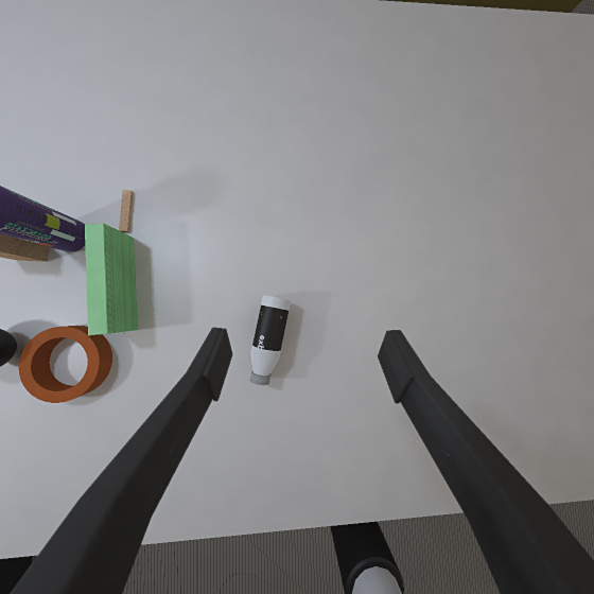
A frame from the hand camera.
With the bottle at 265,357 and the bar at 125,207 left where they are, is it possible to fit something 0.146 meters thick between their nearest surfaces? yep
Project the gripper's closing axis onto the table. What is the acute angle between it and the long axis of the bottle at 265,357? about 79 degrees
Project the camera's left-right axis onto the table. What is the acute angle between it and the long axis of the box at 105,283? about 85 degrees
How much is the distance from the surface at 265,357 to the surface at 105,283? about 0.236 meters
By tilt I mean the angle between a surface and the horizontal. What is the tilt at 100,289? about 1 degree
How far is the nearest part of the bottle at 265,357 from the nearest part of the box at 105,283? about 0.184 meters
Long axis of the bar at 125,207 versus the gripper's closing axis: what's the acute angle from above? about 89 degrees
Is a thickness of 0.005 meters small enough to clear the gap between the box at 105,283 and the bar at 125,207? yep
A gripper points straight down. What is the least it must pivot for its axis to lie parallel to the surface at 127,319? about 0 degrees
